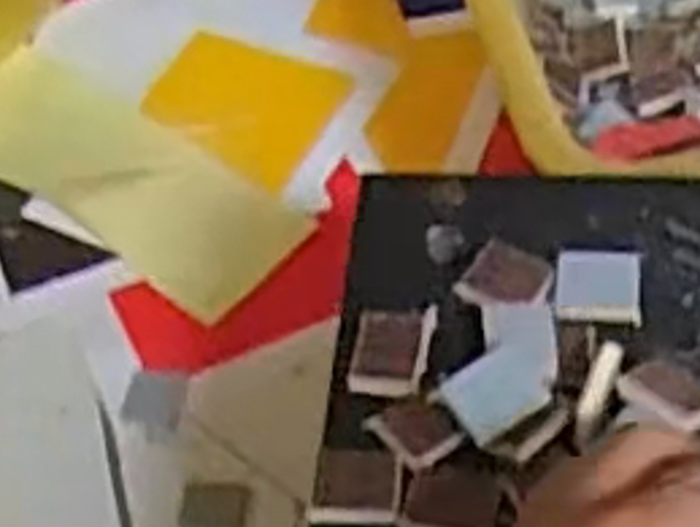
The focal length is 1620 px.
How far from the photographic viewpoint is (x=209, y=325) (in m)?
0.667

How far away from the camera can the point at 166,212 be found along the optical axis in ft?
2.309

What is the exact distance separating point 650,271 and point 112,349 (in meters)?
0.260

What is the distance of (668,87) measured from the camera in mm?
682

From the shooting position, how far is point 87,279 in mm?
688

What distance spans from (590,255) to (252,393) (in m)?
0.197

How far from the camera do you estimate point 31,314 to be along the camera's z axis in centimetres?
67.8

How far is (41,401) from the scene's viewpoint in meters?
0.646

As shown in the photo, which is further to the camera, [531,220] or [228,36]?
[228,36]

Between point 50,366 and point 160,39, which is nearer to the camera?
point 50,366

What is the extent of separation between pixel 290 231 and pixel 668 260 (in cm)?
23.6

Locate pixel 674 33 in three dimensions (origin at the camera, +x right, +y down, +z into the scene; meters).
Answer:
(0.139, -0.099, 0.696)

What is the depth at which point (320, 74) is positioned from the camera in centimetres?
74.2

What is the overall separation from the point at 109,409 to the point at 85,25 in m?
0.223

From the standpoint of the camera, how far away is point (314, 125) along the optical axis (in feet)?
2.375

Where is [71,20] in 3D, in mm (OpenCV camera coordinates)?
(-133, -116, 783)

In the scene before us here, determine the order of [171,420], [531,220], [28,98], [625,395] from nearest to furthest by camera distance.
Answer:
[625,395] → [531,220] → [171,420] → [28,98]

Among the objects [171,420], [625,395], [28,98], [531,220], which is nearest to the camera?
[625,395]

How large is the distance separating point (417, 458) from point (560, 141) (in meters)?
0.151

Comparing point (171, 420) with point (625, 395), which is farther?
point (171, 420)

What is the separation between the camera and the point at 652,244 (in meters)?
0.493

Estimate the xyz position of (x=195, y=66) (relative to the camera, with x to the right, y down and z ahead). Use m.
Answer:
(-0.072, -0.092, 0.758)

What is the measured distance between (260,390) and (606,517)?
307 millimetres
